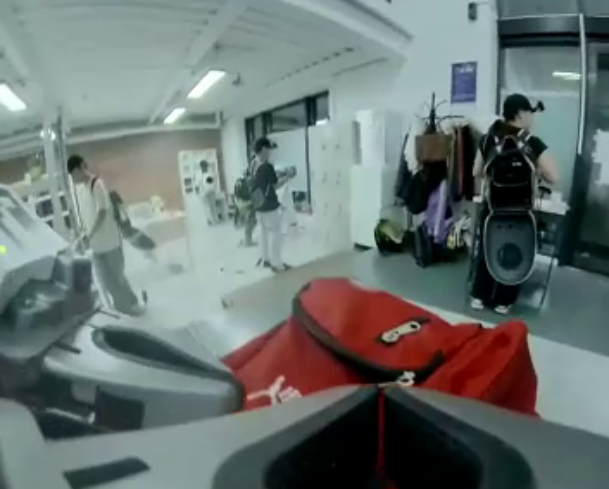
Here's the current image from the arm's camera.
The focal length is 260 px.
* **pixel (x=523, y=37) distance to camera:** 1.72 m.
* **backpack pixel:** (x=397, y=330)
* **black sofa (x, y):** No black sofa visible.
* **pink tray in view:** N.
